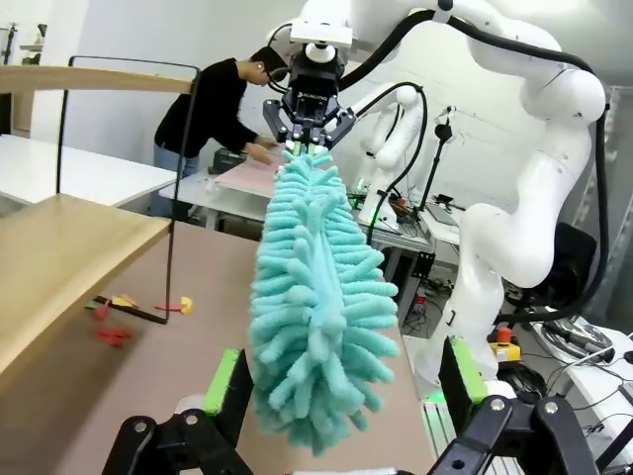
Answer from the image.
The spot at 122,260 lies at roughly 32 cm from the camera.
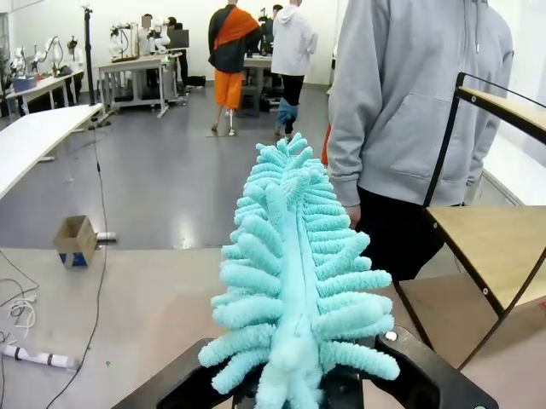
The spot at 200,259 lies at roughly 174 cm from the camera.
